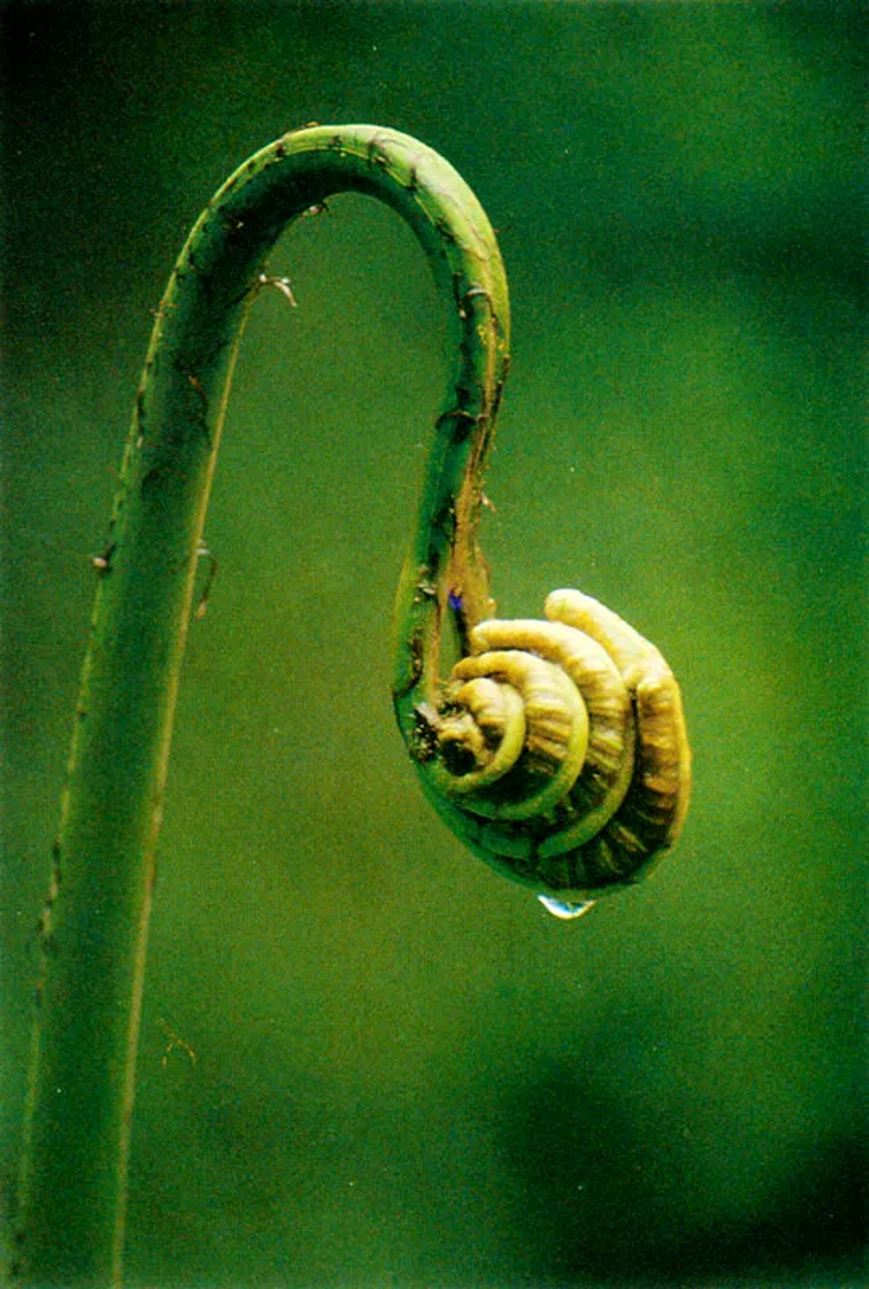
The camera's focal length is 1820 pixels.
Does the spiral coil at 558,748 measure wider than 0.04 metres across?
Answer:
nope
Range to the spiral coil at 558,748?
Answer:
13.9 centimetres
